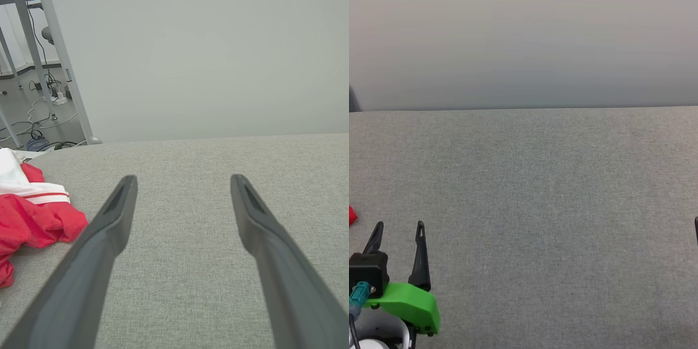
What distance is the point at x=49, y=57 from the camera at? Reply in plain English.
The depth is 94.3 inches.

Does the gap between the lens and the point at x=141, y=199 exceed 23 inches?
No

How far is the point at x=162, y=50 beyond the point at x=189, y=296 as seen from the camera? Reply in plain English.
13.9 inches farther.

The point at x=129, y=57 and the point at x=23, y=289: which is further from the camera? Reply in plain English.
The point at x=129, y=57 is deeper.

